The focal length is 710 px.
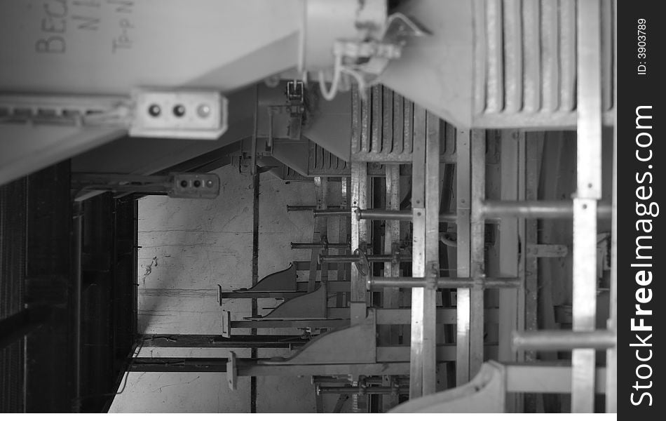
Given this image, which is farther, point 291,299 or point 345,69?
point 291,299

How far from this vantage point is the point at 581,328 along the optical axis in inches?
105

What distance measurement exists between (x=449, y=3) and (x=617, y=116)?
2.48 feet

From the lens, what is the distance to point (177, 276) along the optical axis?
363 inches

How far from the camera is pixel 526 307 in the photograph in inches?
158

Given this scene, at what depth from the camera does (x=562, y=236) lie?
4.13 metres

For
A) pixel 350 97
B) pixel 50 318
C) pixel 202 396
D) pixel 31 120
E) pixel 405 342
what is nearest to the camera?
pixel 31 120

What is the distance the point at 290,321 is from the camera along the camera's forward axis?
261 inches

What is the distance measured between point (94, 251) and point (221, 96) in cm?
350

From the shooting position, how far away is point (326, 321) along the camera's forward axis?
21.9 ft

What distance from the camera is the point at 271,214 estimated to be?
933 cm

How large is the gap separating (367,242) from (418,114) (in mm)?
2135

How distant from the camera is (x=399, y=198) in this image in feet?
18.7

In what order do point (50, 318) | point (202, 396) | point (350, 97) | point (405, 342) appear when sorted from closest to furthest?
point (50, 318), point (350, 97), point (405, 342), point (202, 396)

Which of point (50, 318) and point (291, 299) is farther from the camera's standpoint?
point (291, 299)

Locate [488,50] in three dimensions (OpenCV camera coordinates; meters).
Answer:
(0.61, -0.62, 2.75)

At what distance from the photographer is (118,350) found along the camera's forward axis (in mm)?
6809

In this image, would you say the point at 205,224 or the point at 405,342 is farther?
the point at 205,224

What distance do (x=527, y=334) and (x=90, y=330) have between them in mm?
3945

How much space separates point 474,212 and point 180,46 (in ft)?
7.06

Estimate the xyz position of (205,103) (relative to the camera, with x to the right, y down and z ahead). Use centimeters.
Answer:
(-44, -37, 247)

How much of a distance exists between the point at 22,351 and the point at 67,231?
687 mm

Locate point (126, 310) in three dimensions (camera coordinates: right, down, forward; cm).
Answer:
(-213, 103, 729)
